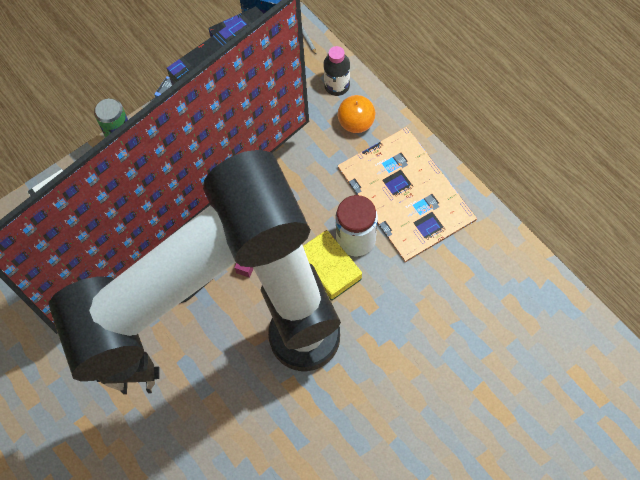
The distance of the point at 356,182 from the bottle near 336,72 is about 0.22 m.
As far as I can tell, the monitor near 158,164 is 1.34 m from the camera.
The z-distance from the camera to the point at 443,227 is 1.61 m.
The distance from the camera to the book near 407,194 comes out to 1.64 m.
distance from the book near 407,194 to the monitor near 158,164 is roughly 0.51 m
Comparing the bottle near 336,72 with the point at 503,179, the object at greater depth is the point at 503,179.
